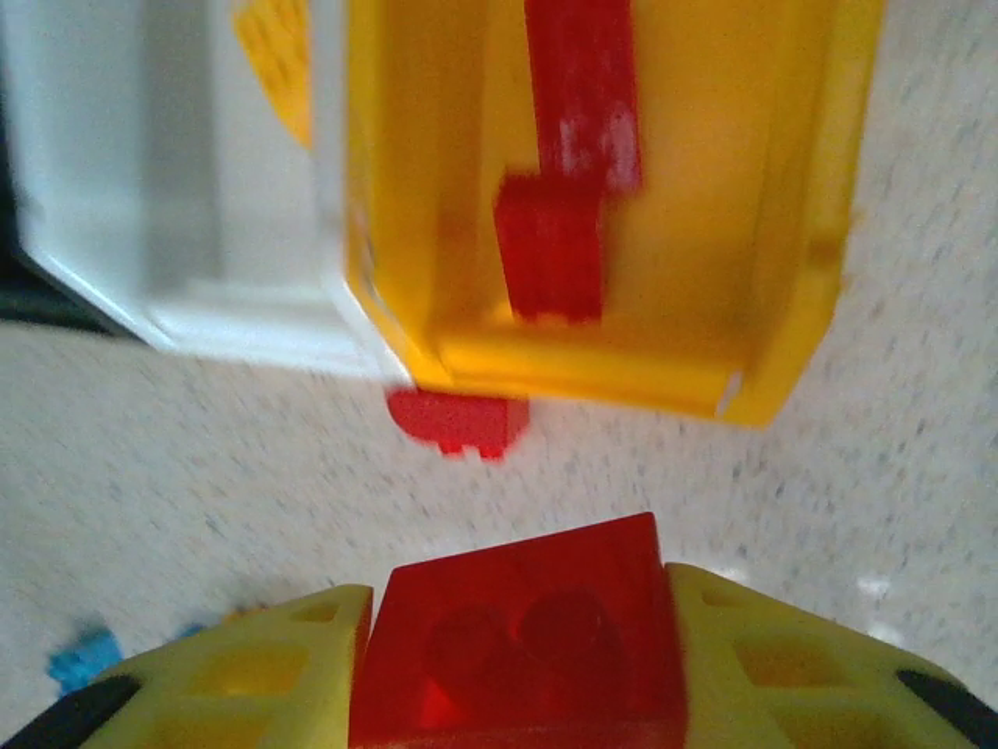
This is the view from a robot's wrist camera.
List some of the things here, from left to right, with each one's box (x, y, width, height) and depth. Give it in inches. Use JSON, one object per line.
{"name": "white plastic bin", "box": [0, 0, 407, 381], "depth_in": 9.0}
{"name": "blue toy block", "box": [47, 629, 76, 67], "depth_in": 13.4}
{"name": "yellow toy block", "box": [234, 0, 78, 148], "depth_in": 8.6}
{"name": "yellow plastic bin", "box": [348, 0, 535, 424], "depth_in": 8.2}

